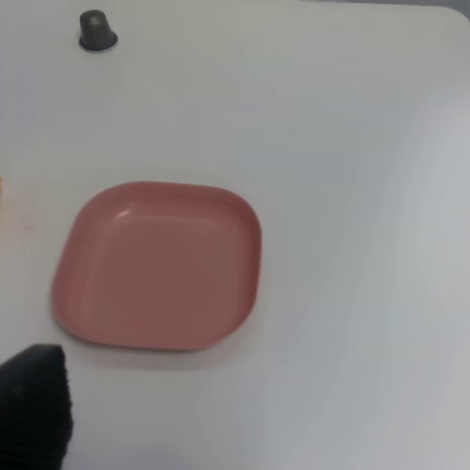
Before I do anything, I need to know how wide the pink plate is. -> 5.3 inches.
Give the depth of the pink plate relative to the camera. -> 16.9 inches.
